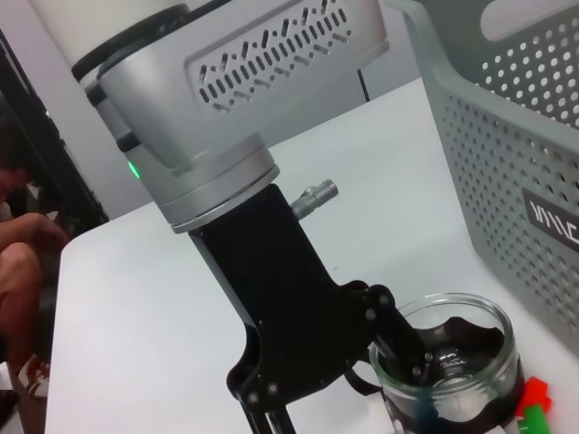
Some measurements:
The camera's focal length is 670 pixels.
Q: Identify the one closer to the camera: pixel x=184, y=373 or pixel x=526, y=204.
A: Pixel x=526, y=204.
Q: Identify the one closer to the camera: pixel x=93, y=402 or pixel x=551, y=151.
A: Pixel x=551, y=151.
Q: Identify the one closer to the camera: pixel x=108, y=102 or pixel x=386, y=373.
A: Pixel x=108, y=102.
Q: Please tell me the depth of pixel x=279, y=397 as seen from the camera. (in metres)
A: 0.307 meters.
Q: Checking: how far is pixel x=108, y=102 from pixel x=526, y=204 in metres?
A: 0.204 meters.
